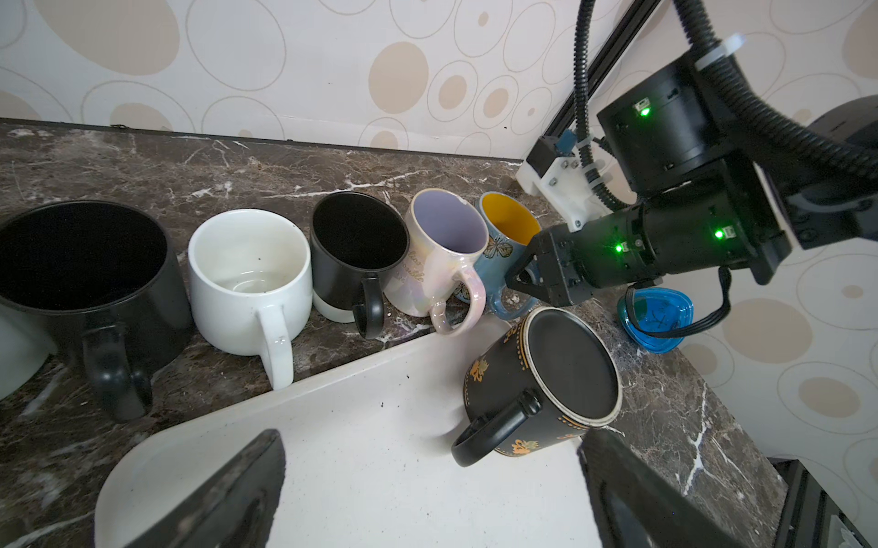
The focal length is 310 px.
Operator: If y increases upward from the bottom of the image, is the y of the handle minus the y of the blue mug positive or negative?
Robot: negative
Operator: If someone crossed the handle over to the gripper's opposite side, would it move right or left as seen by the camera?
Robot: left
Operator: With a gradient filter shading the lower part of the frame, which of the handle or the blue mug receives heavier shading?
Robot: the handle
